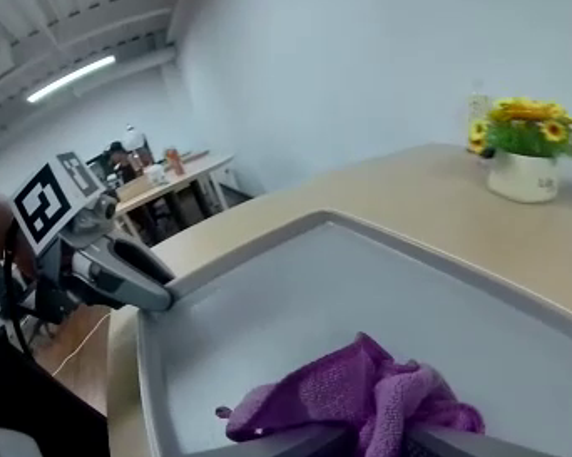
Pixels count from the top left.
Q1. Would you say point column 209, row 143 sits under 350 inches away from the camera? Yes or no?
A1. yes

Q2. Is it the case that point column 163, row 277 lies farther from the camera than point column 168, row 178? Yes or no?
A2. no

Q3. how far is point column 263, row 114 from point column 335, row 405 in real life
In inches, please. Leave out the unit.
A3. 83

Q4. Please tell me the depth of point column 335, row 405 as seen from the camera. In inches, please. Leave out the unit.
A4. 3

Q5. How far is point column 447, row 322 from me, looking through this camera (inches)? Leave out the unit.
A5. 6

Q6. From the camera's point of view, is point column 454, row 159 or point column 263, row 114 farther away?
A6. point column 263, row 114

